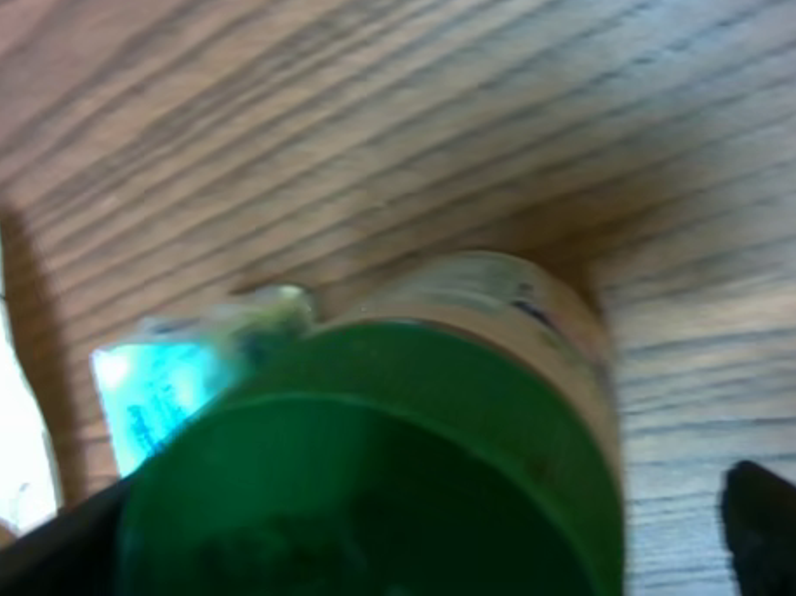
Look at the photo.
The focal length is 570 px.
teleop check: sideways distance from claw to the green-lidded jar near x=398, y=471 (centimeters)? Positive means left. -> 0.7
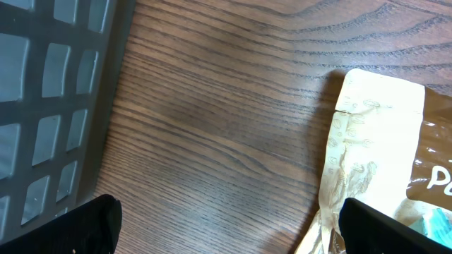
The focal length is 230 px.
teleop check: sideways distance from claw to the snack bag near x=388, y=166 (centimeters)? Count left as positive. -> -8.7
